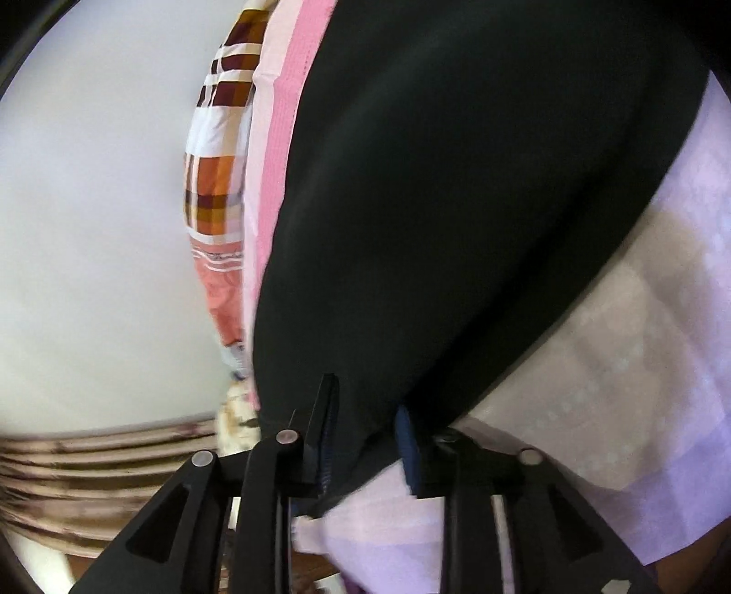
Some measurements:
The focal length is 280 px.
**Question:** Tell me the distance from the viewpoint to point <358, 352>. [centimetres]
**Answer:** 13.1

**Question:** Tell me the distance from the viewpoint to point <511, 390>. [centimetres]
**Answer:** 7.8

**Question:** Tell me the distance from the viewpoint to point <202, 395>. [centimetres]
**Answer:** 112.1

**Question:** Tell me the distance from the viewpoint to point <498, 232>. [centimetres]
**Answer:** 7.0

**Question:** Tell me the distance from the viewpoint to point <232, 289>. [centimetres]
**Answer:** 63.8

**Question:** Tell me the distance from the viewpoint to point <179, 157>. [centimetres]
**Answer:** 48.1

